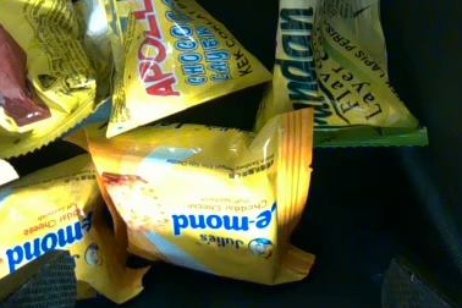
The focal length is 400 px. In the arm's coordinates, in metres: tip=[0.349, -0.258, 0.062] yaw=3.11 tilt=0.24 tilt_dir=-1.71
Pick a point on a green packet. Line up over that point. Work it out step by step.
Green packet: pixel (330, 78)
Going straight down, the gripper lands at: (220, 223)
Error right in the image ≈ 0.032 m
Error up in the image ≈ 0.045 m
Image right, in the arm's axes = (cos(yaw), sin(yaw)) = (cos(3.11), sin(3.11)) = (-1.000, 0.032)
Image up, in the arm's axes = (-sin(yaw), cos(yaw)) = (-0.032, -1.000)
Move = error right × image right + error up × image up = 0.032 × (-1.000, 0.032) + 0.045 × (-0.032, -1.000) = (-0.033, -0.044) m
New position = tip + move = (0.349, -0.258) + (-0.033, -0.044) = (0.316, -0.302) m
Length of the move = √((-0.033)² + (-0.044)²) = 0.055 m
Lined up to begin with (within 0.02 m)? 0.055 ≥ 0.02, so no
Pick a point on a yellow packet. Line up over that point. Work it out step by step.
Yellow packet: pixel (37, 216)
Going straight down, the gripper lands at: (220, 223)
Error right in the image ≈ -0.062 m
Error up in the image ≈ -0.004 m
Image right, in the arm's axes = (cos(yaw), sin(yaw)) = (cos(3.11), sin(3.11)) = (-1.000, 0.032)
Image up, in the arm's axes = (-sin(yaw), cos(yaw)) = (-0.032, -1.000)
Move = error right × image right + error up × image up = -0.062 × (-1.000, 0.032) + (-0.004) × (-0.032, -1.000) = (0.062, 0.002) m
New position = tip + move = (0.349, -0.258) + (0.062, 0.002) = (0.411, -0.256) m
Length of the move = √(0.062² + 0.002²) = 0.062 m
Lined up to begin with (within 0.02 m)? 0.062 ≥ 0.02, so no
